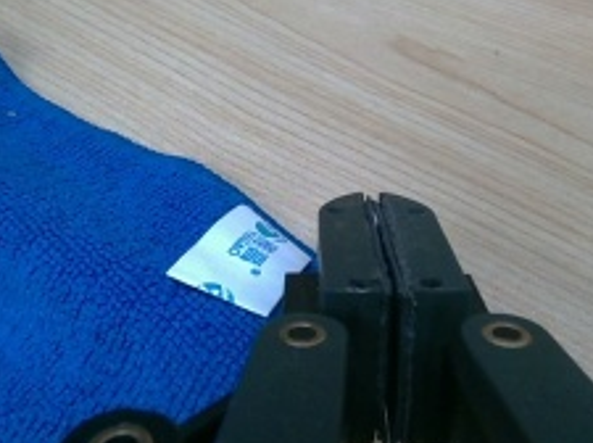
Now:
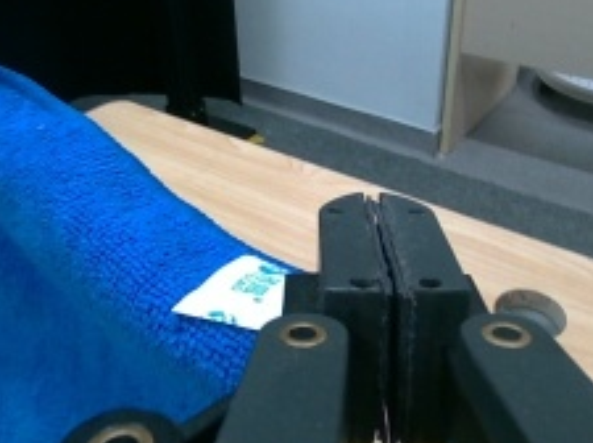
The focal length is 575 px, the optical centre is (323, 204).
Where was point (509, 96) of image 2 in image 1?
out of view
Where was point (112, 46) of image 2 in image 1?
out of view
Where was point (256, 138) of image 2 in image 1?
out of view
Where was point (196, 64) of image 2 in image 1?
out of view
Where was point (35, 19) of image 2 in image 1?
out of view
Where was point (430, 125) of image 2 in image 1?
out of view
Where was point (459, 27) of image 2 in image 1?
out of view
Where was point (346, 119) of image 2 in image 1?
out of view
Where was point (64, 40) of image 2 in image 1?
out of view
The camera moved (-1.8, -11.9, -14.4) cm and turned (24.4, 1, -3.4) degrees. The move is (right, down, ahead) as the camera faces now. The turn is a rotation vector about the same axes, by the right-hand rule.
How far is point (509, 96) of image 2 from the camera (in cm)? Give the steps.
In image 1: out of view, so can't triangulate
Depth ≈ 201.2 cm
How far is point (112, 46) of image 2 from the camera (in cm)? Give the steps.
In image 1: out of view, so can't triangulate
Depth ≈ 167.0 cm
